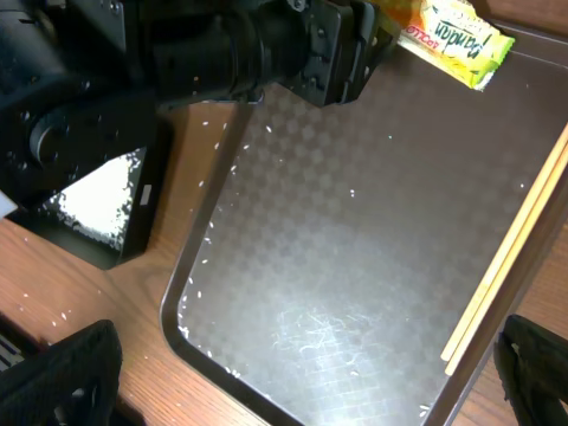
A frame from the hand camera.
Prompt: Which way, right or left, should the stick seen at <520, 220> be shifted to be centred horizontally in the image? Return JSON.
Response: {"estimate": "left"}

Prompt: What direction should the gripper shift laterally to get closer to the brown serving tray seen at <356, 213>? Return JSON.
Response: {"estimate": "right"}

